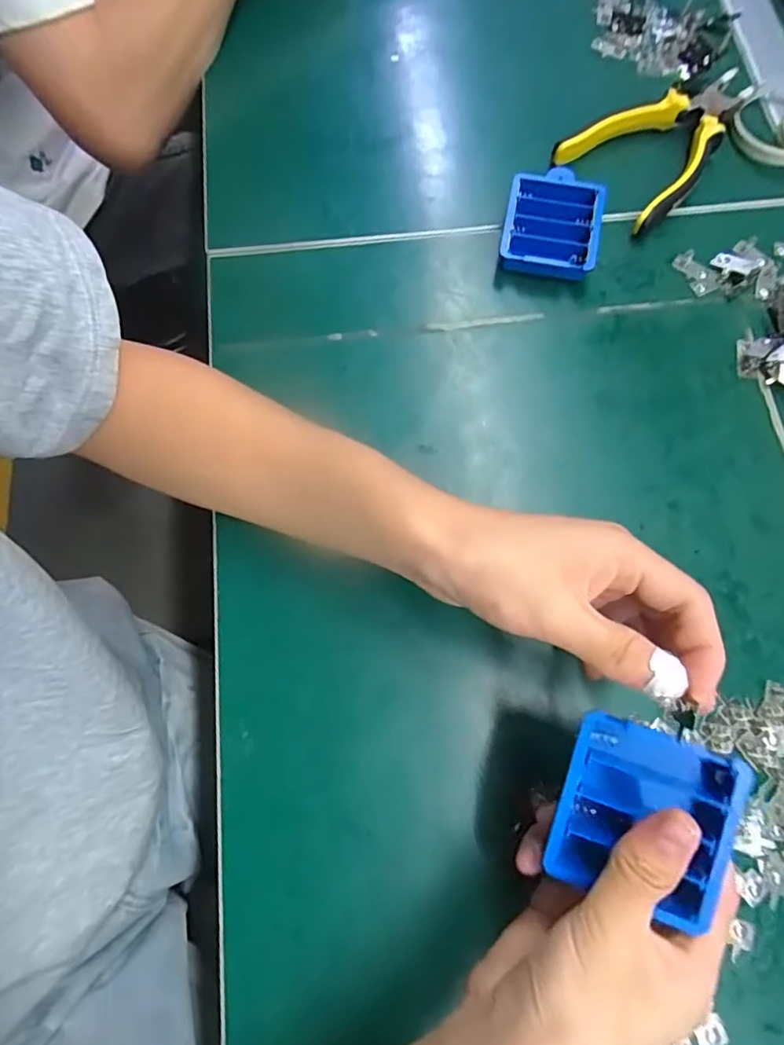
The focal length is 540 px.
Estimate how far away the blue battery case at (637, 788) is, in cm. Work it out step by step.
Edge pixels: (710, 751), (656, 925)
Physical size parallel to the image plane: about 7.7 cm
Apparent size = sqrt((710 - 656)^2 + (925 - 751)^2) = 182 px
Distance = focal length * physical size / apparent size = 540 * 7.7 / 182 = 22.8 cm
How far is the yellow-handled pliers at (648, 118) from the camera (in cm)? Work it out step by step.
Edge pixels: (552, 164), (756, 91)
Physical size parallel to the image plane: about 16.5 cm
Apparent size = sqrt((756 - 552)^2 + (164 - 91)^2) = 217 px
Distance = focal length * physical size / apparent size = 540 * 16.5 / 217 = 41.1 cm
